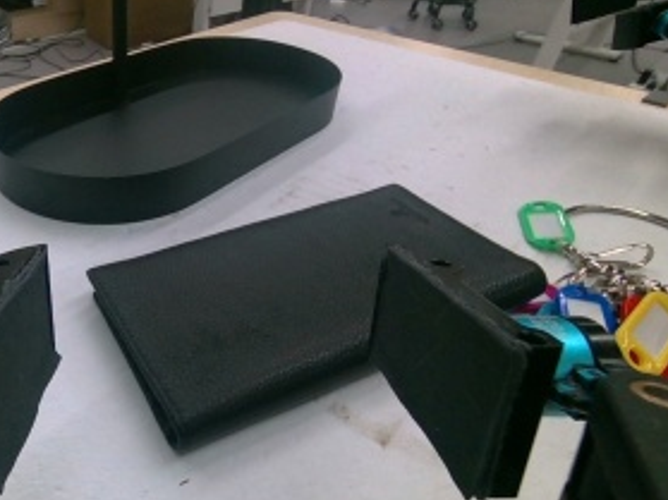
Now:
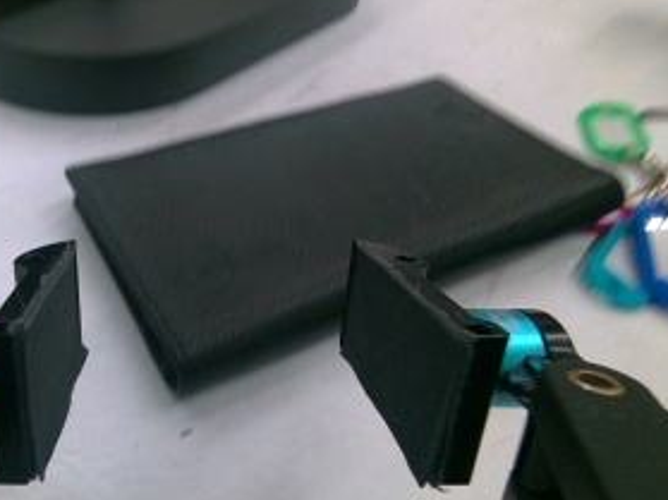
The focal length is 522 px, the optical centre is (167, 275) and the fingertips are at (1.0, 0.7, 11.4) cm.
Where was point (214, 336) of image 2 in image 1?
[205, 402]
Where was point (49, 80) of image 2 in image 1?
[70, 195]
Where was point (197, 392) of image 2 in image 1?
[193, 450]
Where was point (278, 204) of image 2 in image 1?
[258, 295]
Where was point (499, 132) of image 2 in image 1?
[443, 229]
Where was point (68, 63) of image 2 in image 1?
[85, 181]
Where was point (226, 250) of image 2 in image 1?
[215, 333]
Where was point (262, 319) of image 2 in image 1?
[243, 389]
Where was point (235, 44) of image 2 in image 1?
[227, 159]
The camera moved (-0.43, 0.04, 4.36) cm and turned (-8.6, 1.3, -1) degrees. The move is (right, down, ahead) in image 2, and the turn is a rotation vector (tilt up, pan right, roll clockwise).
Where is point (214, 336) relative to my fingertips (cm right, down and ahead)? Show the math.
In image 1: (205, 402)
Lens distortion: small
Corrected for the turn = (205, 402) rotated by (8.6, -1.3, 1) degrees = (191, 322)
Parallax in x = 191 - 214 = -23 px
Pixels from centre = 191 - 167 = 24 px
Depth = (focal length · move right - pixels from centre · move ahead) / parallax = (522 · (-0.43) - 24 · 4.36) / (-23) = (-224.46 - 104.64) / (-23) = -329.1 / (-23) = 14.3 cm
Right of the camera = (x - centre x) · depth / focal length = (214 - 167) · 14.3 / 522 = 1.3 cm
Down from the camera = (y - centre y) · depth / focal length = (336 - 275) · 14.3 / 522 = 1.7 cm
From the fingertips = (right, down, depth) - fingertips = (1.3, 1.7, 14.3) - (1.0, 0.7, 11.4) = (0.3, 1.0, 2.9) cm
Would the fingertips close on that exact spot? no
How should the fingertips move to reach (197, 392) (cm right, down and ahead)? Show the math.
In image 1: (193, 450)
Lens distortion: small
Corrected for the turn = (193, 450) rotated by (8.6, -1.3, 1) degrees = (178, 367)
Parallax in y = 367 - 392 = -25 px
Pixels from centre = 367 - 275 = 92 px
Depth = (focal length · move down - pixels from centre · move ahead) / parallax = (522 · 0.04 - 92 · 4.36) / (-25) = (20.88 - 401.12) / (-25) = -380.24 / (-25) = 15.2 cm
Right of the camera = (x - centre x) · depth / focal length = (197 - 167) · 15.2 / 522 = 0.9 cm
Down from the camera = (y - centre y) · depth / focal length = (392 - 275) · 15.2 / 522 = 3.4 cm
From the fingertips = (right, down, depth) - fingertips = (0.9, 3.4, 15.2) - (1.0, 0.7, 11.4) = (-0.1, 2.7, 3.8) cm
Would the fingertips close on that exact spot? no
